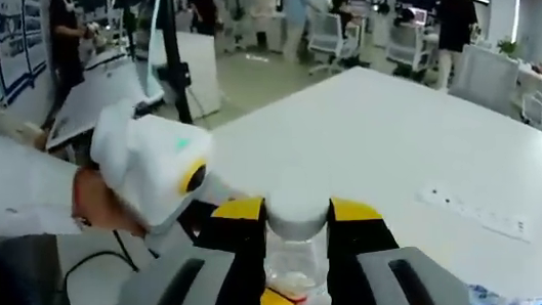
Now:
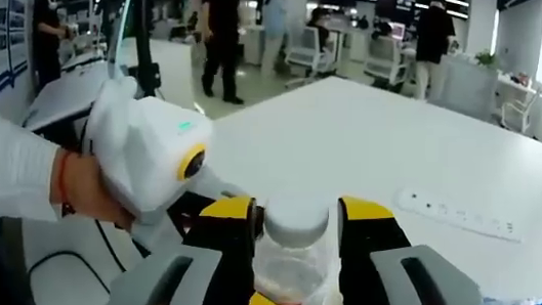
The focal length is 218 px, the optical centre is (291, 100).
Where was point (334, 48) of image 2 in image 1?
[356, 34]
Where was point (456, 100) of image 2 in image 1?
[478, 91]
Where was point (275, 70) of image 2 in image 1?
[298, 57]
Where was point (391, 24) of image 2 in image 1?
[413, 9]
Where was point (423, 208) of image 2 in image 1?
[443, 203]
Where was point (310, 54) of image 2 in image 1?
[333, 41]
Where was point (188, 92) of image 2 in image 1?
[215, 87]
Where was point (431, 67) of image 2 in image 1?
[454, 54]
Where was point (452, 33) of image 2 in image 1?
[474, 20]
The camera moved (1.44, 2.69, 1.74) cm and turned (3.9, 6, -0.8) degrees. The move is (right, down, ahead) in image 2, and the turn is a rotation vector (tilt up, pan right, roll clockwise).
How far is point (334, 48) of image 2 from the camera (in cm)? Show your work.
Same point in image 1: (356, 34)
Lens distortion: small
Without the rotation = (356, 34) rotated by (-3.9, -6, 0.8) degrees = (332, 52)
Disparity in y = 52 − 48 = 4 px, too small to triangulate
Estimated depth ≈ 334.7 cm
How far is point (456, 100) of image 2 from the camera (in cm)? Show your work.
Same point in image 1: (478, 91)
Lens distortion: too large to triangulate
Estimated depth ≈ 111.8 cm
